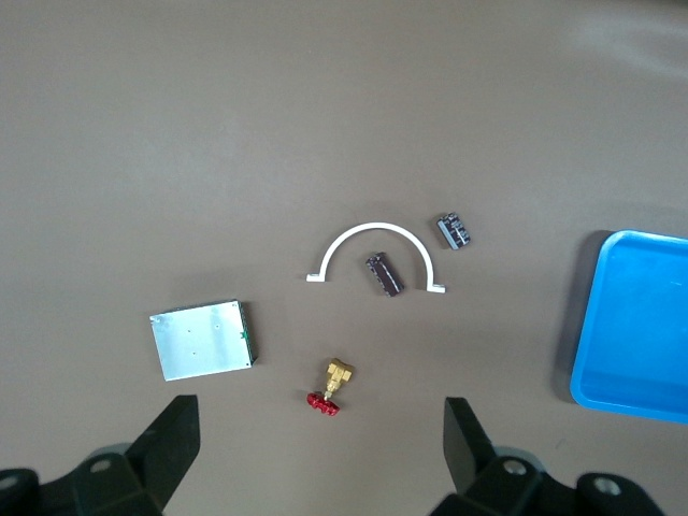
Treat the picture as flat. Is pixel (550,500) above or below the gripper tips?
below
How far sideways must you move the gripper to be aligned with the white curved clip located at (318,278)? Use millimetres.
left by 31
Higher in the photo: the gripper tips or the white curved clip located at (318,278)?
the white curved clip located at (318,278)
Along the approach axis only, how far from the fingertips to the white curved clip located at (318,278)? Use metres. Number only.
0.432
